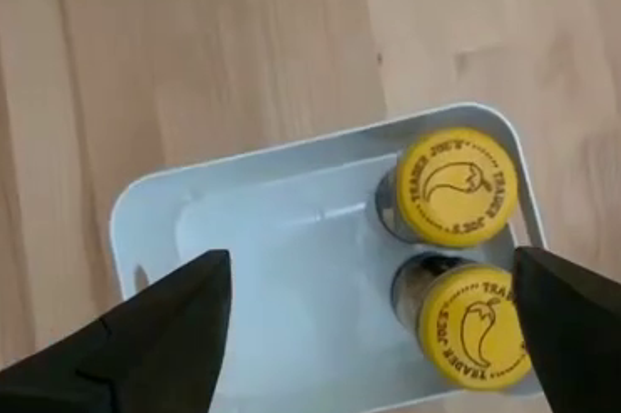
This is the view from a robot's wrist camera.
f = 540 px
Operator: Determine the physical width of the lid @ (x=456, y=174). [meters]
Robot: 0.047 m.
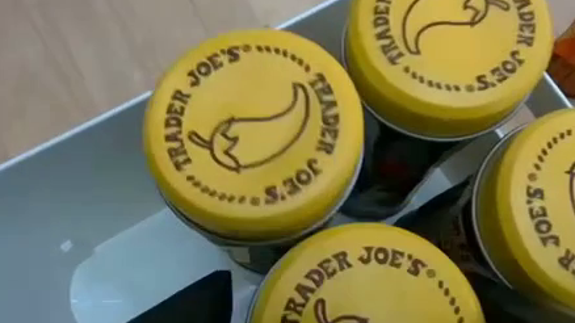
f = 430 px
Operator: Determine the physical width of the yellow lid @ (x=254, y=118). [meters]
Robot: 0.046 m.
